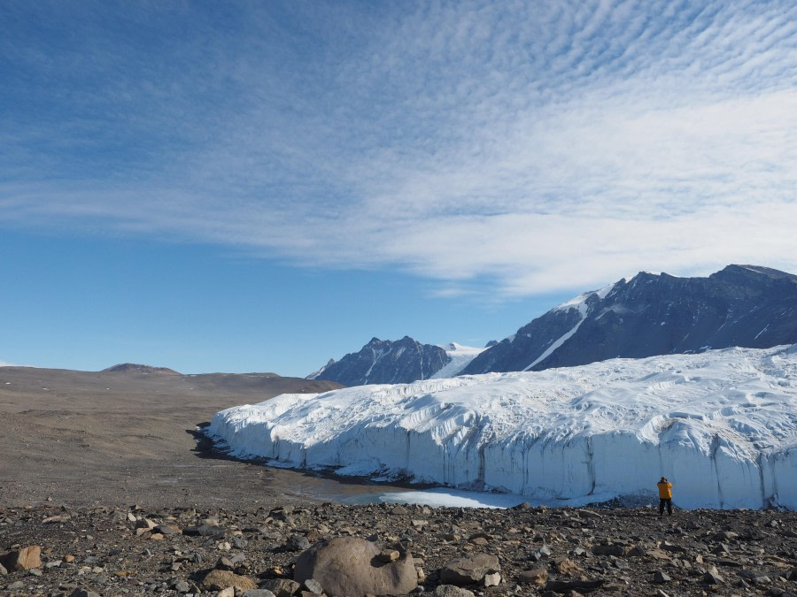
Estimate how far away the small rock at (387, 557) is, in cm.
624.2
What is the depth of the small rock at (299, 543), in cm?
761.3
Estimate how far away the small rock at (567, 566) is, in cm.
700.4
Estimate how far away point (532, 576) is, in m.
6.344
